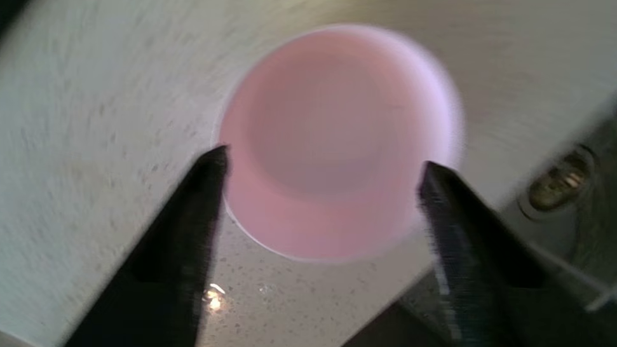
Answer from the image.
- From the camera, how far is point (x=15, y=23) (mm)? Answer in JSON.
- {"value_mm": 192}
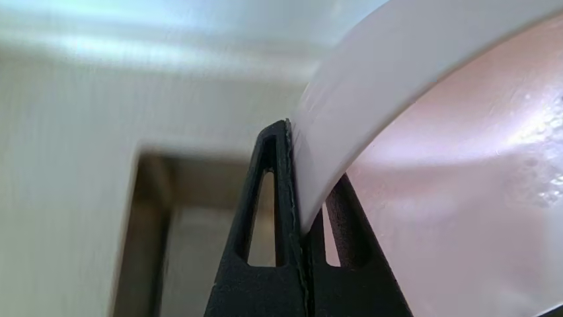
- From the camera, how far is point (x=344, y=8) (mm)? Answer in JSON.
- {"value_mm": 402}
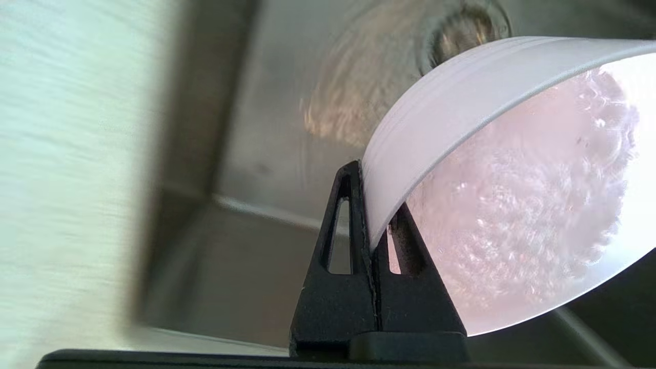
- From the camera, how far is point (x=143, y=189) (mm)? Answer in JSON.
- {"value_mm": 195}
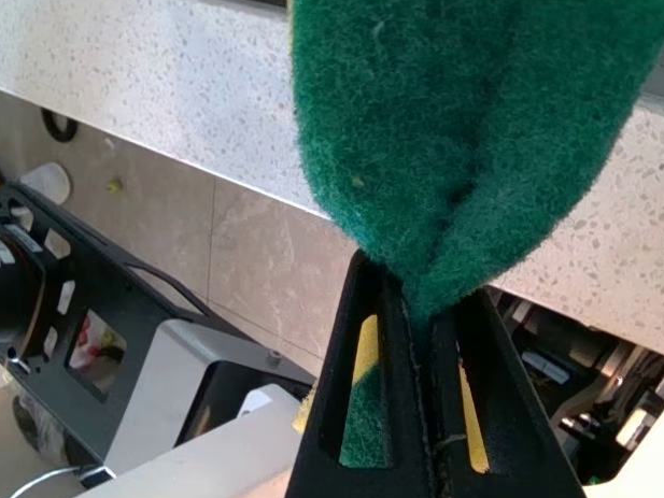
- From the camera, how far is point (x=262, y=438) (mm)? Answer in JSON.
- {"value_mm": 399}
